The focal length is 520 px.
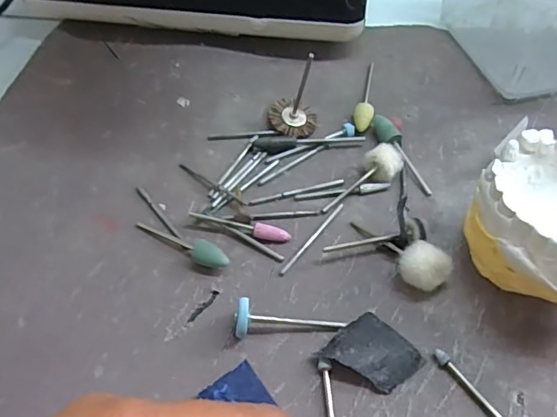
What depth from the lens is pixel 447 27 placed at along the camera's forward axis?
310mm

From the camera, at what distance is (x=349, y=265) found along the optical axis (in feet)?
0.70

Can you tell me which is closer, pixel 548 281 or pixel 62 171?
pixel 548 281

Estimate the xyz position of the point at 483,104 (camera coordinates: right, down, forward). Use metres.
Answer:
(0.107, -0.054, 0.272)

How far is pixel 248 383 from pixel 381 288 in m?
0.07

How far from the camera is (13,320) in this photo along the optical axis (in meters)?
0.20

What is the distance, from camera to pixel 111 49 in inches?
11.78

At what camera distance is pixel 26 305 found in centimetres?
20.2

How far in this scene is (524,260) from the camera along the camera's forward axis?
0.572 feet

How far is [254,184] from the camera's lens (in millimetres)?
239

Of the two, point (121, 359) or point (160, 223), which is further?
point (160, 223)

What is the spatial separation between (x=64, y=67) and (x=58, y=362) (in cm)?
17.2

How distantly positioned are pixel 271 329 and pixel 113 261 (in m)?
0.07

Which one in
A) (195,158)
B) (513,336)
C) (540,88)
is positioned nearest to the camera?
(513,336)

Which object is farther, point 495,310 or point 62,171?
point 62,171

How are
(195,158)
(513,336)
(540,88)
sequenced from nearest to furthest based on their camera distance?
(513,336) < (195,158) < (540,88)

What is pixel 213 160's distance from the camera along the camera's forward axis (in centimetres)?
24.9

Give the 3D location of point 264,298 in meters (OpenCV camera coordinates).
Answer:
(-0.006, 0.036, 0.205)

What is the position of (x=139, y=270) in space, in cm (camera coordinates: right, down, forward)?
(-5.7, 2.6, 21.3)

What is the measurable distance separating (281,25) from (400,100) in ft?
0.25

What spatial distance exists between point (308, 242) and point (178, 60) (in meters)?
0.14

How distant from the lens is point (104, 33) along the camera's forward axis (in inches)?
12.18

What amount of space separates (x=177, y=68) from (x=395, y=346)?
0.607ft
